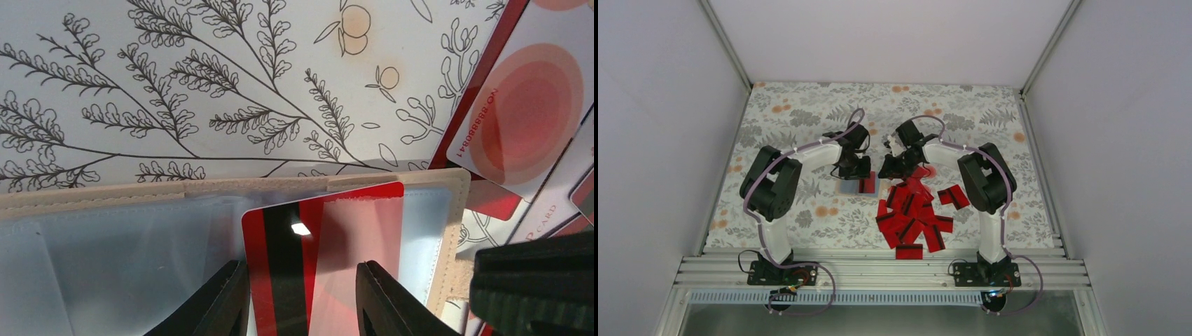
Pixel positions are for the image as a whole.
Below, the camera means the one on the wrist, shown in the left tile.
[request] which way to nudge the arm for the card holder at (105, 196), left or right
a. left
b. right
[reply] a
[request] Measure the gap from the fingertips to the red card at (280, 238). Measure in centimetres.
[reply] 1.4 centimetres
